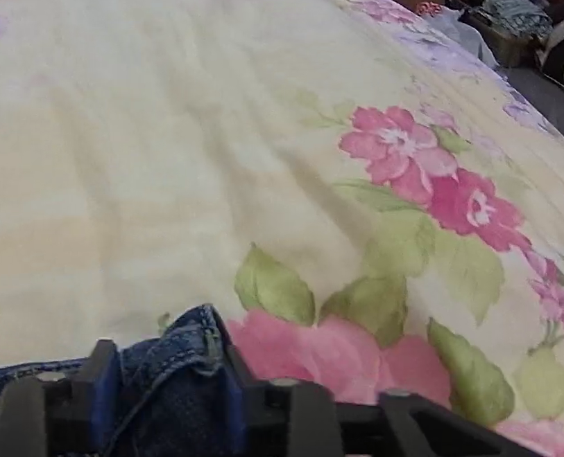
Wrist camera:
[request] From where this photo was taken, how far away is point (279,200)?
a: 496 mm b: 273 mm
[reply] b
[request] From where this photo was taken, how far away is point (416,310)?
a: 213 mm b: 384 mm c: 118 mm
[reply] a
[request] From where this photo was taken, how far away is point (343,179)?
a: 275 mm b: 134 mm
[reply] a
[request] From where this photo was taken, how far away is point (172,205)?
a: 528 mm b: 191 mm c: 376 mm d: 268 mm
[reply] d
[request] From where this photo was taken, how far away is point (154,68)?
a: 373 mm b: 166 mm c: 560 mm d: 249 mm
[reply] a
[request] From where this photo was taken, how far away is point (71,21)?
a: 446 mm b: 1313 mm c: 260 mm d: 766 mm
[reply] a
[request] Along the viewing direction, how far away is point (401,254)?
a: 665 mm b: 392 mm c: 231 mm
[reply] c
